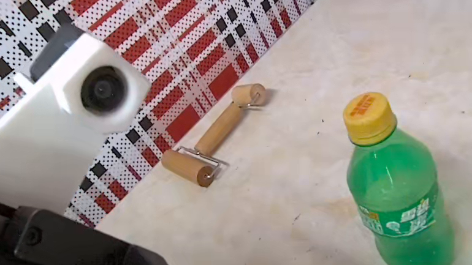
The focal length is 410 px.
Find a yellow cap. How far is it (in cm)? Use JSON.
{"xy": [370, 120], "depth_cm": 26.1}
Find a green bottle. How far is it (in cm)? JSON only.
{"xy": [391, 166], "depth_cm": 27.7}
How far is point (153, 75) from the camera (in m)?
0.72
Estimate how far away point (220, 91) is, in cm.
81.9
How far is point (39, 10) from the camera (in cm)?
59.3
